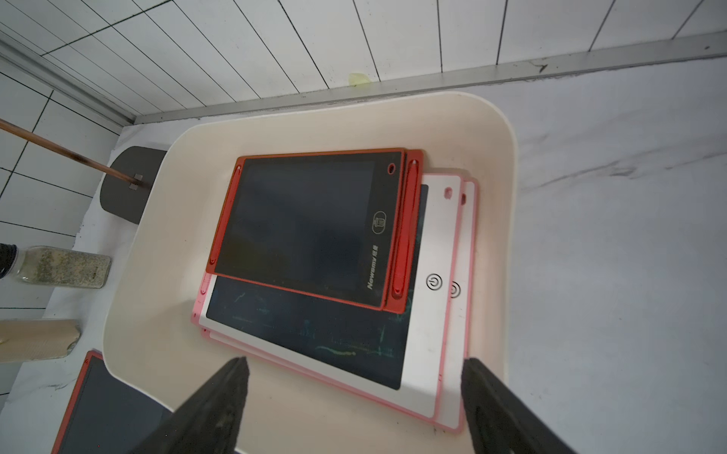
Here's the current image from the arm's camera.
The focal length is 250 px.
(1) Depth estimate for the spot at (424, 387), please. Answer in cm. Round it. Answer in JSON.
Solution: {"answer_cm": 19}
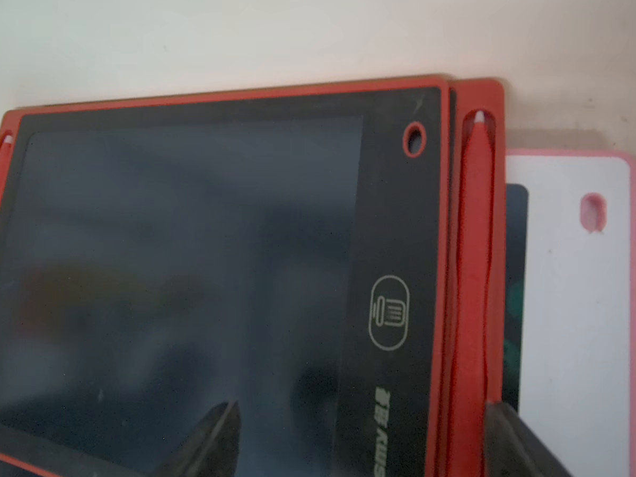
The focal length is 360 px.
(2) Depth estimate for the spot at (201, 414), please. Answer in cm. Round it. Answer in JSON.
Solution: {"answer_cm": 13}
